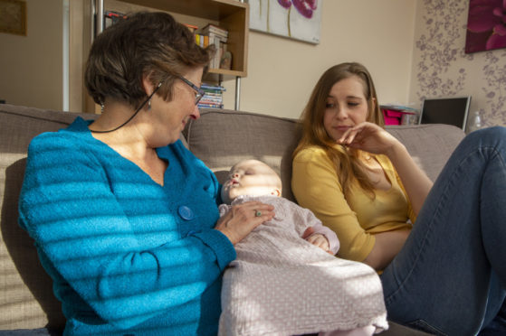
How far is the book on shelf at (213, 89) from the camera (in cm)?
247.1
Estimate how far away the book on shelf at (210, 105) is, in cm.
246.3
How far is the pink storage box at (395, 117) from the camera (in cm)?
331.4
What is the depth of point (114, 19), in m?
2.053
